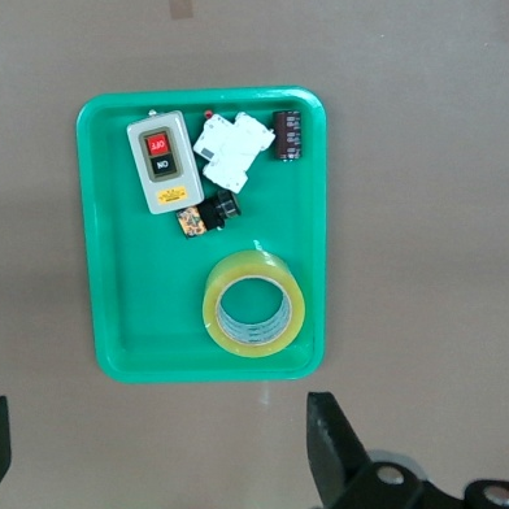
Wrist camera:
which way from the tape are the jaws in the image, right or left?

Left

Would the green tray near <149, 272> be close enough for the gripper if its fingertips can move just 670mm?

Yes

